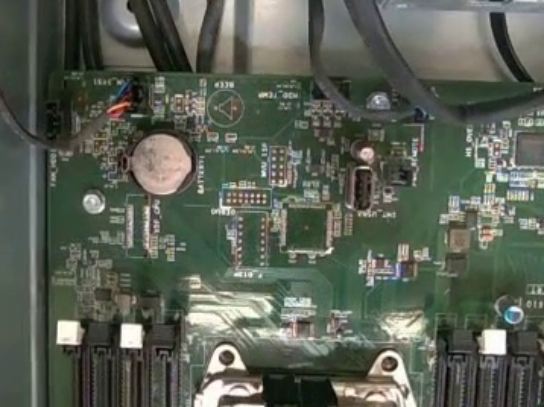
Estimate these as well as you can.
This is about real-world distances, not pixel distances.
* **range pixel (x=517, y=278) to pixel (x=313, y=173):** 7.9 centimeters
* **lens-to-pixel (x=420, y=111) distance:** 18.7 centimeters
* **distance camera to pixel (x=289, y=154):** 20.4 centimeters
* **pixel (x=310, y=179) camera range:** 20.5 centimeters
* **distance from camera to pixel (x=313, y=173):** 20.4 centimeters
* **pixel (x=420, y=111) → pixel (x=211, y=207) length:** 7.6 centimeters
